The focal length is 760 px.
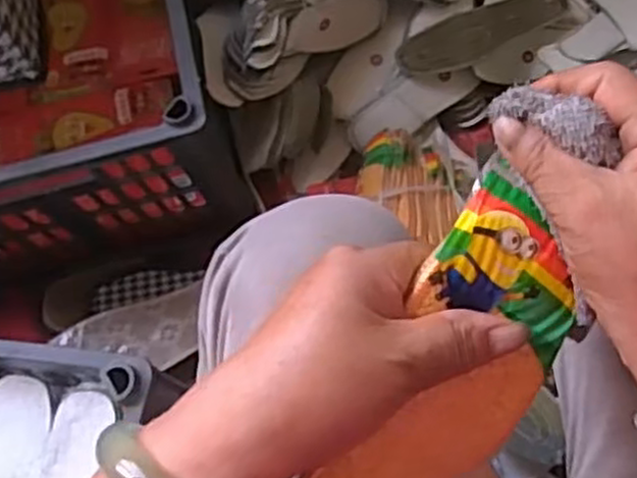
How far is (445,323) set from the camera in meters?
0.284

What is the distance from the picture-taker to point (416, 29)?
91.3 cm

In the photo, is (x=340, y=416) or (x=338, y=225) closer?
(x=340, y=416)

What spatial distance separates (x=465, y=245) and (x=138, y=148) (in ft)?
1.595

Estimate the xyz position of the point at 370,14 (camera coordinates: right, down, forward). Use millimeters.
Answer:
(64, -276, 921)

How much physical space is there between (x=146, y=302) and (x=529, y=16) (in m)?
0.561

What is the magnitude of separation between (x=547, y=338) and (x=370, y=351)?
8.3cm

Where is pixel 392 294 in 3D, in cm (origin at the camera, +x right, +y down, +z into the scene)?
(2.8, 2.0, 28.4)

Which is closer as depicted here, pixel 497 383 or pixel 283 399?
pixel 283 399

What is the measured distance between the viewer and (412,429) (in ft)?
0.995

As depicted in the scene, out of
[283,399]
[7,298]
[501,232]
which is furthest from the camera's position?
[7,298]

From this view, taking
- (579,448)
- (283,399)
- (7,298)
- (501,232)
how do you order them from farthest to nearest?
(7,298), (579,448), (501,232), (283,399)

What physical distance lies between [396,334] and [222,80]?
0.610 m

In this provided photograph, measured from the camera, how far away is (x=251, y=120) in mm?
907

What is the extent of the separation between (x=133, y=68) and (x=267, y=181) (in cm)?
21.2

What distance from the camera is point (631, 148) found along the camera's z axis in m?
0.268

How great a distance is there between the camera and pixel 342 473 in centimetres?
30.6

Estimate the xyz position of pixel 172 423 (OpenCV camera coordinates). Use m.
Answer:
(-0.047, 0.061, 0.272)

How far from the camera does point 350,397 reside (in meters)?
0.262

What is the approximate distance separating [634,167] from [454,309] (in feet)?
0.282

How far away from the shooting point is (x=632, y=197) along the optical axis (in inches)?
10.07

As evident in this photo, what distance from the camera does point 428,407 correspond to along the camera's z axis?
302mm

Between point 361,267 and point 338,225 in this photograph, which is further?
point 338,225
